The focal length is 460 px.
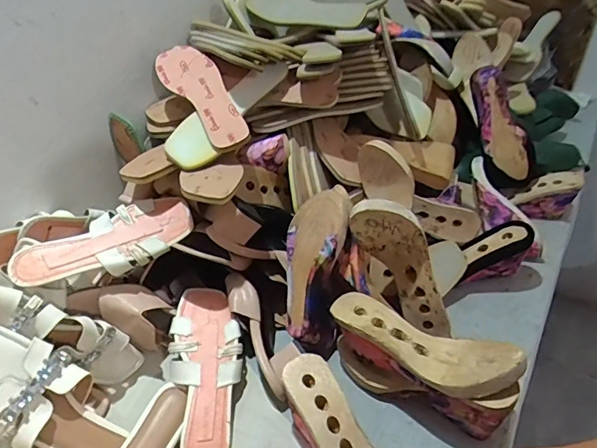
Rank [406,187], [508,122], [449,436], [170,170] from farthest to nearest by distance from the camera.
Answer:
1. [508,122]
2. [406,187]
3. [170,170]
4. [449,436]

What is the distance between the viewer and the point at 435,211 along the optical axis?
2.479ft

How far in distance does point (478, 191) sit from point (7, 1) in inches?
30.22

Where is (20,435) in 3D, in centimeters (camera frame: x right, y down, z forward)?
(-30.7, 23.3, 50.9)

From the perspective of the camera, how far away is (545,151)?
0.917 metres

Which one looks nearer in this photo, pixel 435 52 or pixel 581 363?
pixel 435 52

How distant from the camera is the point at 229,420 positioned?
22.97 inches

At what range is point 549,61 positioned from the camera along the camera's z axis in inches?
43.83

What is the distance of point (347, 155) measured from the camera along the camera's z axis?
0.773 m

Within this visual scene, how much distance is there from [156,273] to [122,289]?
0.416 ft

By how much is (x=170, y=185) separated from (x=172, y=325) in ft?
0.678

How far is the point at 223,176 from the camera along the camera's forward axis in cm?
64.4

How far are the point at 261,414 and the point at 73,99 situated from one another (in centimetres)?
52.6

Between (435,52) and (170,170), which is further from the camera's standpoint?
(435,52)

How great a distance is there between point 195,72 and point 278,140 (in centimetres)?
17.0

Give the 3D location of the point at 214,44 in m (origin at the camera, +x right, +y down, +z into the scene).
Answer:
(-0.130, -0.279, 0.719)

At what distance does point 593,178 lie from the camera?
4.085 ft

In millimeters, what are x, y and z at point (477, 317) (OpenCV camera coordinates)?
(279, 145, 719)

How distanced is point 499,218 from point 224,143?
1.631 ft

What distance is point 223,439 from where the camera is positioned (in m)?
0.569

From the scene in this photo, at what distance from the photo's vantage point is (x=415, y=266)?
0.655m

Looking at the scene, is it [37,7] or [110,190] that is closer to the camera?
[37,7]

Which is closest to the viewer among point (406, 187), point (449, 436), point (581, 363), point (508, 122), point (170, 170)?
point (449, 436)
